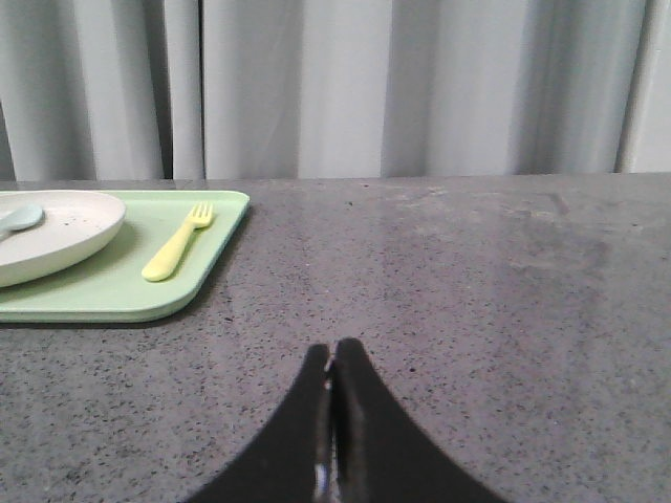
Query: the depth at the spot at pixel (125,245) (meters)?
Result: 0.453 meters
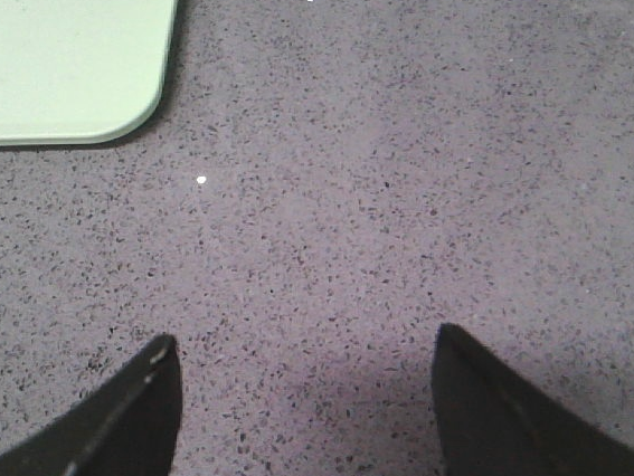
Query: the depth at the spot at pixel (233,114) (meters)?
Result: 0.300 meters
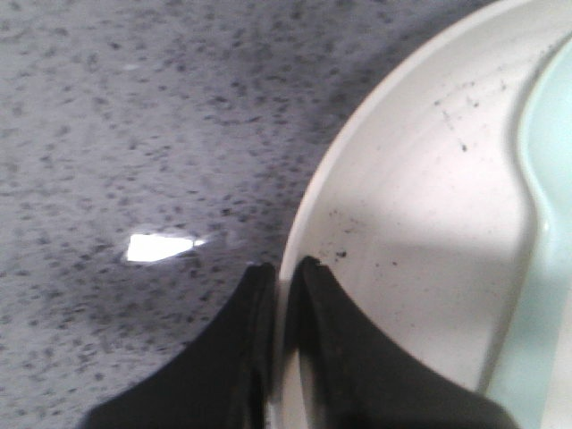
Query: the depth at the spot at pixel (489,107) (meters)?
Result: 0.130 meters
